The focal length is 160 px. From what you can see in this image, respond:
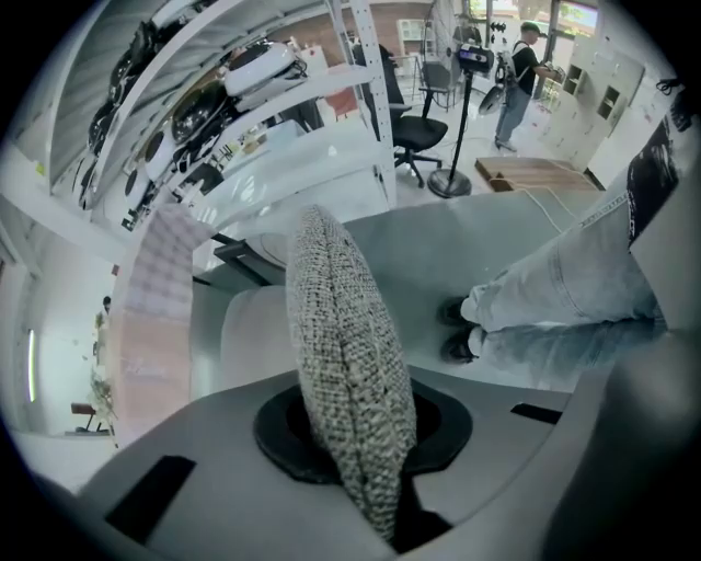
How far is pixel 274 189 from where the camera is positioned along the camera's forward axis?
753 millimetres

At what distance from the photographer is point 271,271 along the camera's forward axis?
3.393 ft

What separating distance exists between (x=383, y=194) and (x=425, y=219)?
1.672 feet

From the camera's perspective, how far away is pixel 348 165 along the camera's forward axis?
26.79 inches

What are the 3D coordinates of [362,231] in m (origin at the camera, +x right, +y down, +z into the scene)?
(0.040, -0.290, 0.971)

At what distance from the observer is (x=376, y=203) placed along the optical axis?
119.1 cm

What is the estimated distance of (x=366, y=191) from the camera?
4.092 ft

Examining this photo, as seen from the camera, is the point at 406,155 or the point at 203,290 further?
the point at 406,155

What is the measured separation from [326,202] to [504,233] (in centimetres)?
128.9

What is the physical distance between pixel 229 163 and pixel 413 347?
6.924 feet

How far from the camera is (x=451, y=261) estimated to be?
2.625 feet

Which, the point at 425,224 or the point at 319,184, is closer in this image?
the point at 425,224

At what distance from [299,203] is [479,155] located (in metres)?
2.105

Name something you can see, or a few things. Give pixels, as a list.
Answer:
- counter (153,313)
- backrest (345,352)

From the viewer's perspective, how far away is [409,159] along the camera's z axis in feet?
4.313

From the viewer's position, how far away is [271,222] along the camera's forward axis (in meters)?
1.396

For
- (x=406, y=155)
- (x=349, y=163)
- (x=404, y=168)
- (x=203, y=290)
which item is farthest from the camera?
(x=404, y=168)

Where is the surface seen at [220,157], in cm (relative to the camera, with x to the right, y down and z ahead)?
(-322.9, -295.4, 277.8)
